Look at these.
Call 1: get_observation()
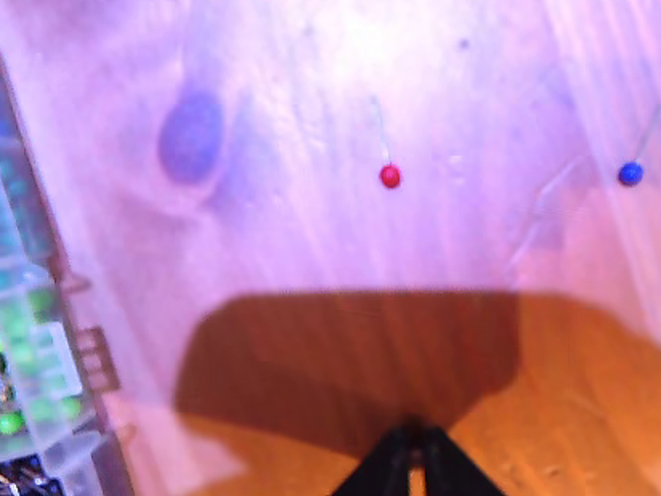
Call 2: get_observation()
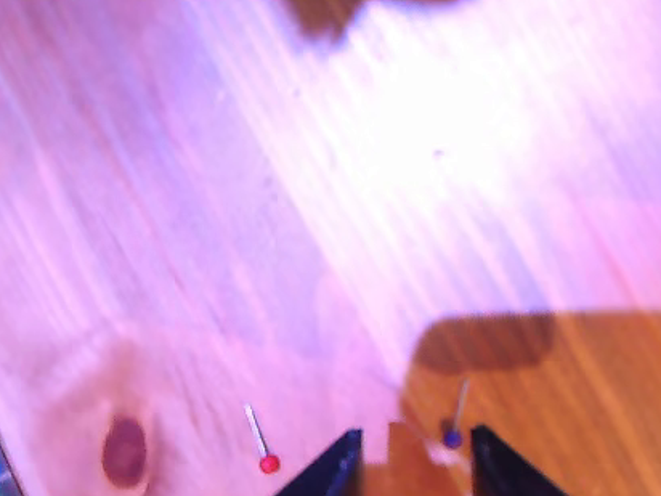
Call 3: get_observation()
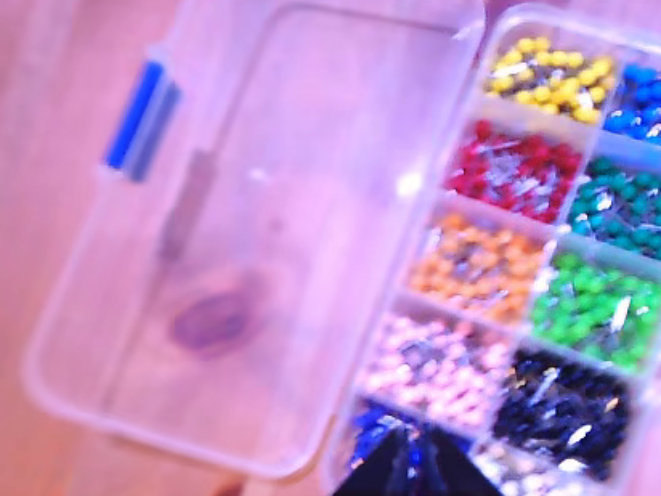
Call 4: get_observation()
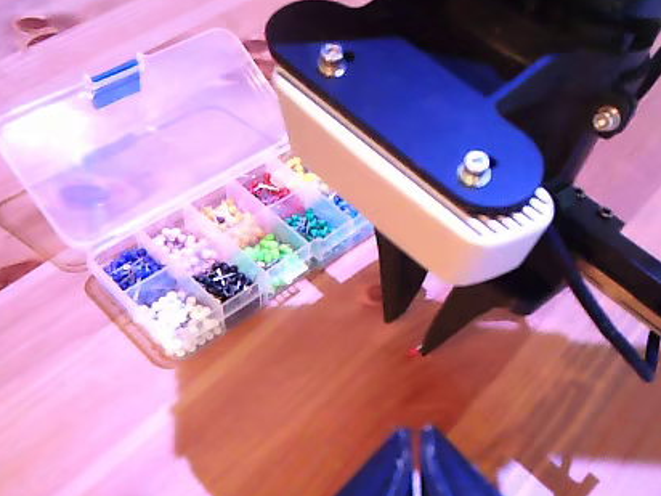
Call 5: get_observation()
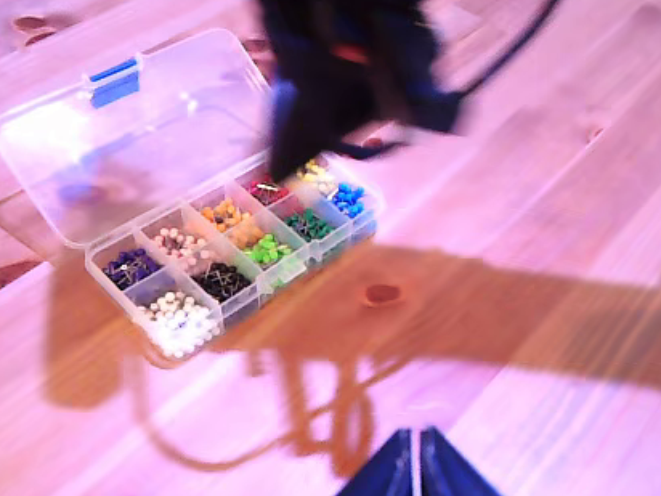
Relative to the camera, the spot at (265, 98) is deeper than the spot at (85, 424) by 135 millimeters.
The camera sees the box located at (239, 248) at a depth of 334 millimeters.
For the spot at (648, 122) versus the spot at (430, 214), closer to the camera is the spot at (430, 214).
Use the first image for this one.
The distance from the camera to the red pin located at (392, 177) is 126 millimeters.
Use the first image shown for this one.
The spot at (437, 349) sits 129 millimeters from the camera.
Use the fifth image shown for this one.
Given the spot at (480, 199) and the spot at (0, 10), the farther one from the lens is the spot at (0, 10).
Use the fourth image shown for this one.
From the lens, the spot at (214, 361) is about 305 millimeters away.
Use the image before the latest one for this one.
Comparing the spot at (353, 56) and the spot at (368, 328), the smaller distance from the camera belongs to the spot at (353, 56).
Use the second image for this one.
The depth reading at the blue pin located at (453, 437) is 148 millimeters.
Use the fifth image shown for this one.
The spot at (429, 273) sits 341 millimeters from the camera.
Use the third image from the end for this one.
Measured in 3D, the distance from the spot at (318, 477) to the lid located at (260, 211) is 72 millimeters.
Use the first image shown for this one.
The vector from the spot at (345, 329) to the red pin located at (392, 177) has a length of 28 millimeters.
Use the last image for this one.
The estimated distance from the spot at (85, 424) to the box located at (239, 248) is 99 millimeters.
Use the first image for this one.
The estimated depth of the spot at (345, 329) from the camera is 130 millimeters.
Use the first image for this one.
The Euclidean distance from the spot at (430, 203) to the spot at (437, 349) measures 26 millimeters.
